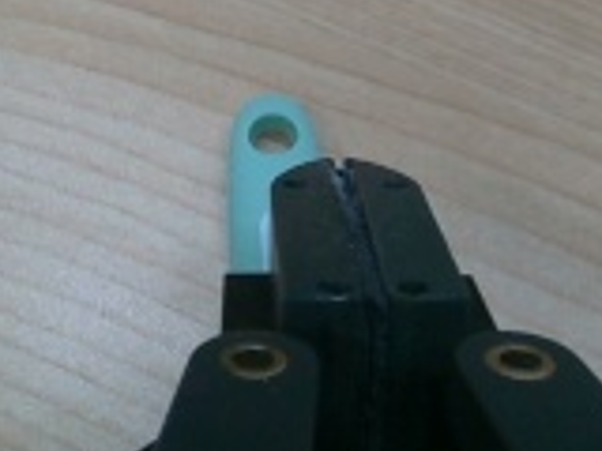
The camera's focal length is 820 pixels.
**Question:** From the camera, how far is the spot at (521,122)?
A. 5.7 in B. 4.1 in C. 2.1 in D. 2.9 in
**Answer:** A

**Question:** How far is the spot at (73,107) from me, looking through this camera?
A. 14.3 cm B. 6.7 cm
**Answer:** A

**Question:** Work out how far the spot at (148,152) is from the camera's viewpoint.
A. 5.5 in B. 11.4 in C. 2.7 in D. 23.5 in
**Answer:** A

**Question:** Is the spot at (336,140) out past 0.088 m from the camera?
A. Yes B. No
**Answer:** A

